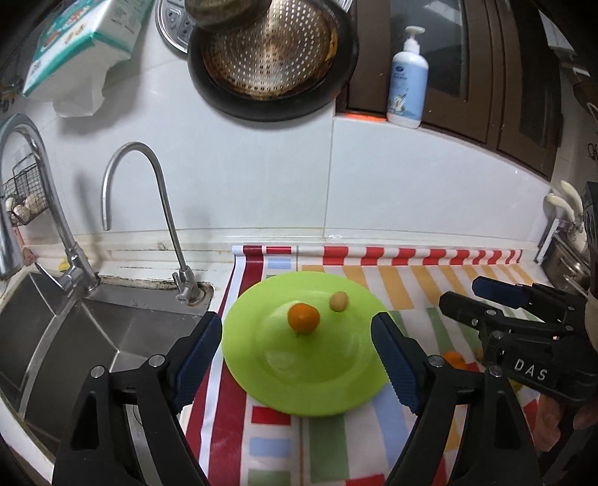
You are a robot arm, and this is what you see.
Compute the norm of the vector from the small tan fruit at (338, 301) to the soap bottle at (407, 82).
34.8 centimetres
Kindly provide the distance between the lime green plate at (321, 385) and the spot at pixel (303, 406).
3.7 centimetres
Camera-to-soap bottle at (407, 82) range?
24.5 centimetres
